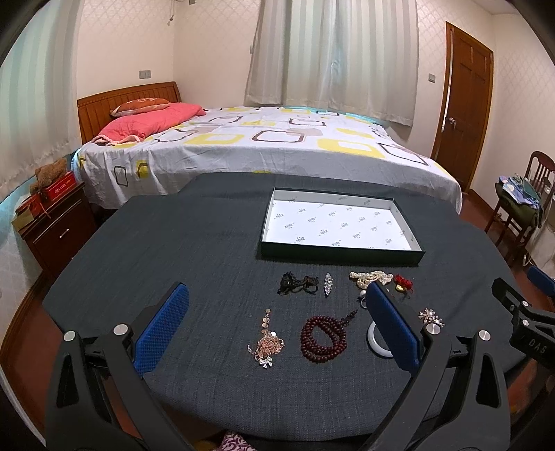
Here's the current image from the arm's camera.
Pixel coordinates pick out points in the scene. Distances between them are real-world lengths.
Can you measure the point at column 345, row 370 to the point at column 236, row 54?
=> They're about 238.3 cm apart.
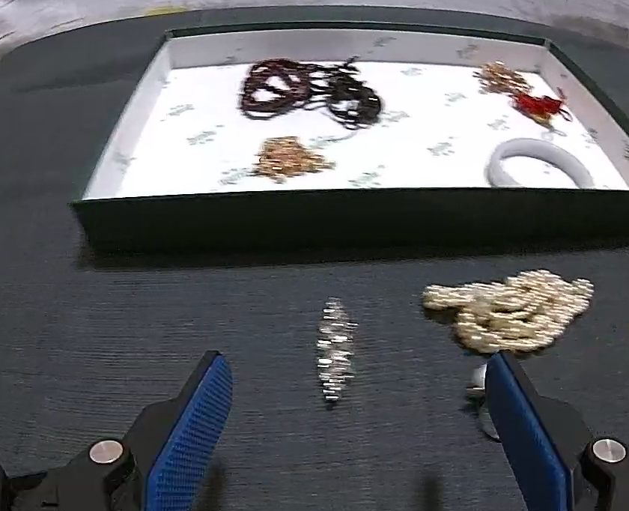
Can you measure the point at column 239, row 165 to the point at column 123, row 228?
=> They're about 8.2 cm apart.
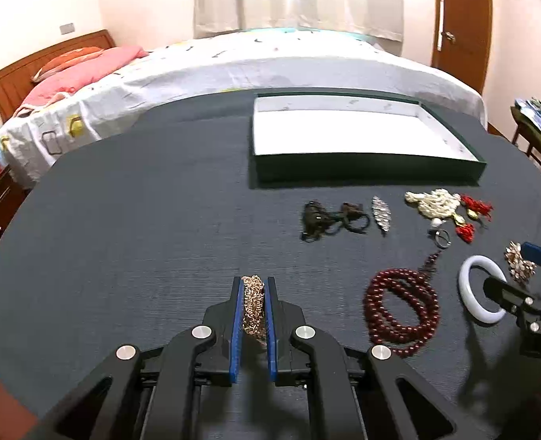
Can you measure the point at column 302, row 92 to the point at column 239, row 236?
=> They're about 29.9 cm apart.
